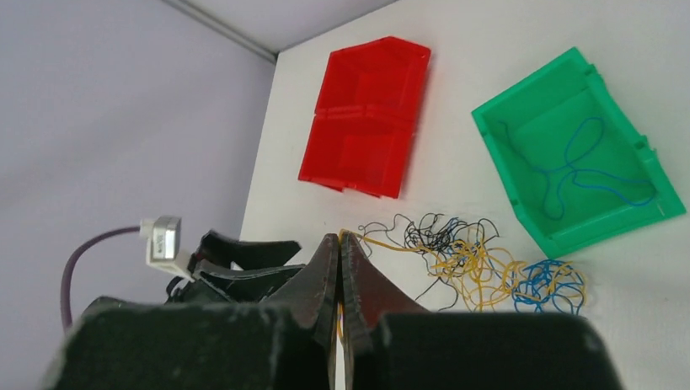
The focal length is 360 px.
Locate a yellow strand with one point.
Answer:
(382, 242)

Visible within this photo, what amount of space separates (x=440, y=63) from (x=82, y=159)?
27.49 inches

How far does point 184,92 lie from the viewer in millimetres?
839

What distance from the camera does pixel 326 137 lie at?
65.6 centimetres

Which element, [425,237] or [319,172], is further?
[319,172]

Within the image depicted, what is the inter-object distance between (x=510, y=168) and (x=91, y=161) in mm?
762

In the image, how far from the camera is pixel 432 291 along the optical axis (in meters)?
0.499

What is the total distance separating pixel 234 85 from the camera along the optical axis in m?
0.926

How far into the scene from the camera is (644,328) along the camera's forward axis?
0.343 meters

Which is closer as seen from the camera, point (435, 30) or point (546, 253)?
point (546, 253)

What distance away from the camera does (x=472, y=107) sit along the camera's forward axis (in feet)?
1.716

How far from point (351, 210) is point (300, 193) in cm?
15.5

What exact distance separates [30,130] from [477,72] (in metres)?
0.783

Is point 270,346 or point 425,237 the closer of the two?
point 270,346

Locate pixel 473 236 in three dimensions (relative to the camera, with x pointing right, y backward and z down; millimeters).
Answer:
(169, -478, 54)

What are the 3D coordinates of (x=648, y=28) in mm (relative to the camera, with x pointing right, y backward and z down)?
(335, -395, -184)

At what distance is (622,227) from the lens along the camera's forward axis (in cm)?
34.4

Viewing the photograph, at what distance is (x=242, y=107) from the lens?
942 millimetres
